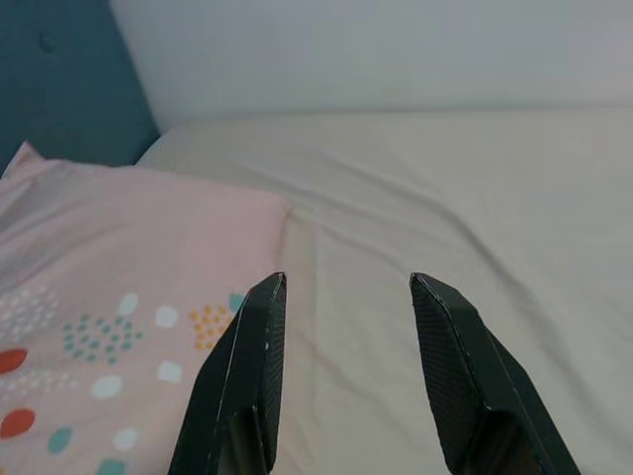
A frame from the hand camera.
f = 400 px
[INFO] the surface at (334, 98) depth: 0.91 m
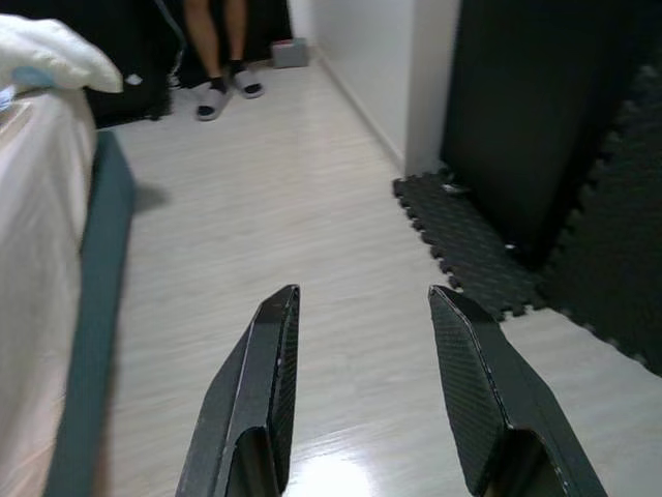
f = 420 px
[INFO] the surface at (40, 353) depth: 0.70 m
